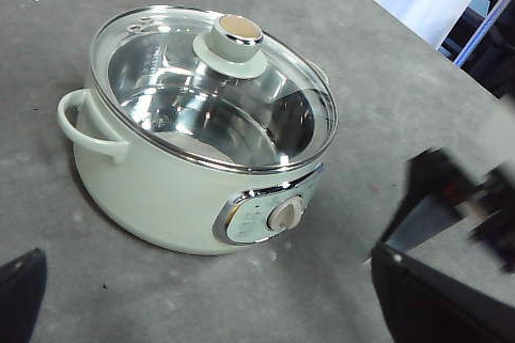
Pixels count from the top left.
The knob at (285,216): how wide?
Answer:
3.5 cm.
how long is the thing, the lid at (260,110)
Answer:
23.8 cm.
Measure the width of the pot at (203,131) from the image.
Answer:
22.2 cm.
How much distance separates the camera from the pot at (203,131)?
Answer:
57.8 cm.
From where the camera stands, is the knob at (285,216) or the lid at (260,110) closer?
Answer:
The knob.
